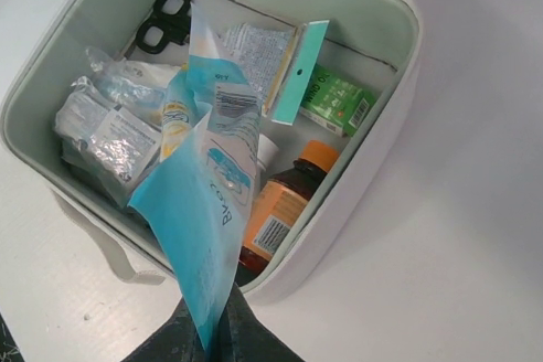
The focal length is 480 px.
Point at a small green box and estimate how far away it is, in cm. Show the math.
Position in the image: (337, 103)
Edges: (323, 125), (347, 80)
Span in pixels = √((347 - 323)² + (125 - 80)²) = 51 px
True span ≈ 3.7 cm
Distance from the camera = focal length × true span / span in pixels = 480 × 3.7 / 51 = 34.8 cm
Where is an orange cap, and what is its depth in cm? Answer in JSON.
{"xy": [320, 155], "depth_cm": 32.6}
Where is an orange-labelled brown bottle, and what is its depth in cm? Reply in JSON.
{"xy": [288, 191], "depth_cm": 31.1}
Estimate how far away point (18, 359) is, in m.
0.419
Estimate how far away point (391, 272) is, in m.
0.331
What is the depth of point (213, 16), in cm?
40.7
